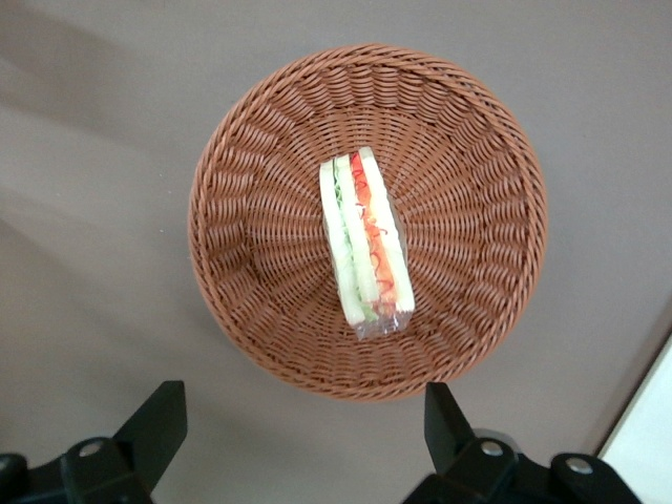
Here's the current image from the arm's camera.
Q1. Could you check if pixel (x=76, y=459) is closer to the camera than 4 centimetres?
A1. no

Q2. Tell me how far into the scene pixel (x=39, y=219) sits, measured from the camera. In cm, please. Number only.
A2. 39.4

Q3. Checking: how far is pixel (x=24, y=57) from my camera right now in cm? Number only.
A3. 36.8

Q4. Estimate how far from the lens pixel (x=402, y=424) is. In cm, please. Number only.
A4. 42.1

